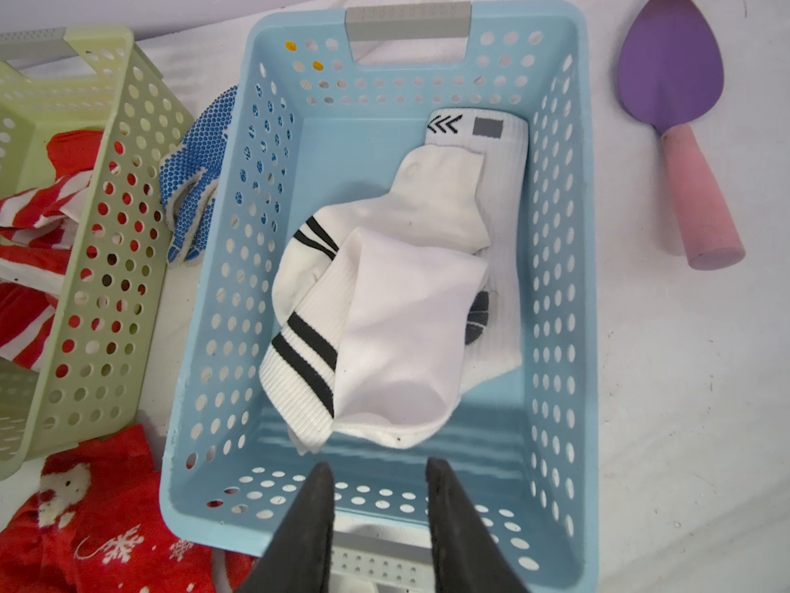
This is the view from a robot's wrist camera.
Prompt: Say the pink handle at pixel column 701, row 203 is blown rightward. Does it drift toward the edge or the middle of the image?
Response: The edge.

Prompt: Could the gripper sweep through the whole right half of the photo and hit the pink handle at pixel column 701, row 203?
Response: Yes.

